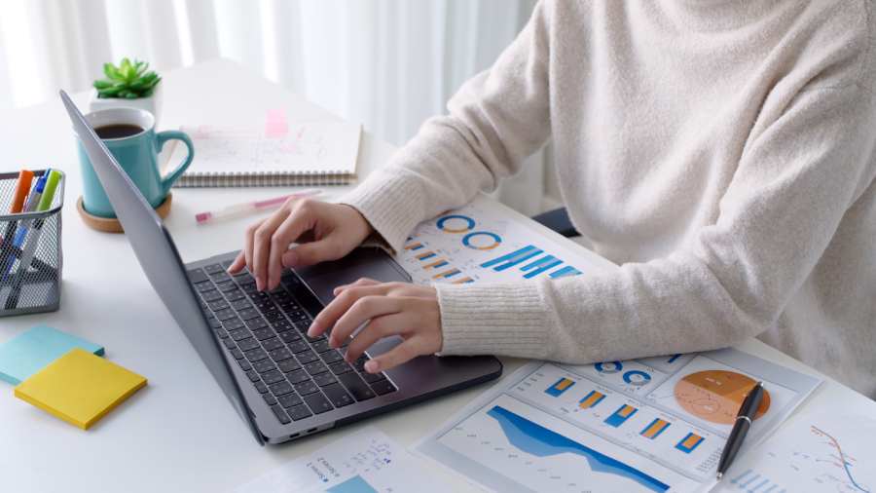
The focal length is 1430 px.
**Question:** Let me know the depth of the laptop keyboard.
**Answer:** Its depth is about 118 cm.

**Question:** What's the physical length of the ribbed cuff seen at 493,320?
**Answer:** About 9 cm, I think.

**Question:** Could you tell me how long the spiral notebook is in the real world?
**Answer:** Somewhere around 20 cm.

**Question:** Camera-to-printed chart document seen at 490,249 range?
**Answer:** Somewhere near 134 cm.

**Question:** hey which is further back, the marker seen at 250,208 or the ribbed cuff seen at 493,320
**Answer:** It's the marker.

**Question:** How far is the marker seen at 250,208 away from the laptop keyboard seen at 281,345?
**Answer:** Straight line: 26 cm.

